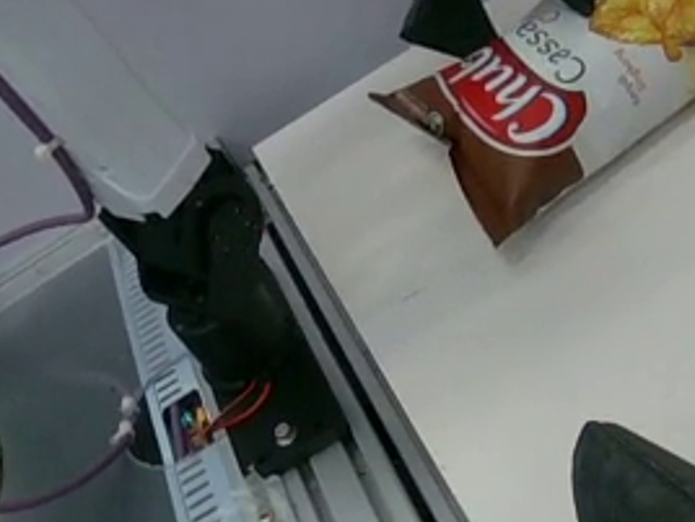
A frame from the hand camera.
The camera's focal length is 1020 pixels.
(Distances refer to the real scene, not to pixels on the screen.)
Distance, the spot at pixel x=206, y=63 to the spot at pixel x=405, y=71?
Answer:
17.4cm.
Can you see whether the spot at pixel x=512, y=144 or the spot at pixel x=206, y=63 is farther from the camera?
Answer:
The spot at pixel x=206, y=63.
Estimate the distance between the camera and the spot at pixel x=662, y=81.
Answer:
64.0cm.
